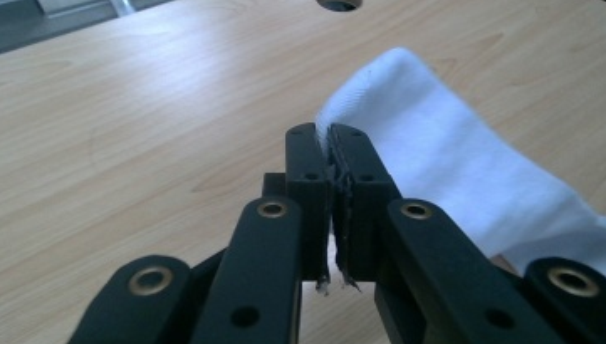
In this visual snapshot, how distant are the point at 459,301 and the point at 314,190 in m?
0.039

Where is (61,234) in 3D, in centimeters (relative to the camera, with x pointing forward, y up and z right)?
(21.4, -3.7, -14.4)

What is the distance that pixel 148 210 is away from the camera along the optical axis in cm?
22.6

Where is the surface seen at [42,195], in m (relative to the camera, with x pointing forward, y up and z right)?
(0.228, -0.015, -0.165)

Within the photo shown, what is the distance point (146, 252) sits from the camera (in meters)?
0.211

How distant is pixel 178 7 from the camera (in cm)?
34.8

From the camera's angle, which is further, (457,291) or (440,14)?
(440,14)

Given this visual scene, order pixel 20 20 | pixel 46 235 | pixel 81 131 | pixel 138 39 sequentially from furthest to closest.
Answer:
pixel 20 20, pixel 138 39, pixel 81 131, pixel 46 235

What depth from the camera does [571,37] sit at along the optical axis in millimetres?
357

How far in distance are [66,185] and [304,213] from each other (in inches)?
8.38

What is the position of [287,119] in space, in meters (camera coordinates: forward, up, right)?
(0.275, 0.039, -0.012)

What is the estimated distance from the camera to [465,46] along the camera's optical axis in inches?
13.35

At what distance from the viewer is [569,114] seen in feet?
0.967

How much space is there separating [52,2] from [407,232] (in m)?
1.638

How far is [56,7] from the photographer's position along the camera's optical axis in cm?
126.0

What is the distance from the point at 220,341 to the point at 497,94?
321mm

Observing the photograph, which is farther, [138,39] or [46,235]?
[138,39]

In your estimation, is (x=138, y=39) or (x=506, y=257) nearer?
(x=506, y=257)

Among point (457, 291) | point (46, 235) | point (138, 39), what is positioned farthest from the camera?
point (138, 39)

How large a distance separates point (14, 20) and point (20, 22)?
0.022 meters

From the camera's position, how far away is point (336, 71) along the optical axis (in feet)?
1.015

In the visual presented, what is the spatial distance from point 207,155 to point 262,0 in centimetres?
19.7

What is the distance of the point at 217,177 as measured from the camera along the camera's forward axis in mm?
243
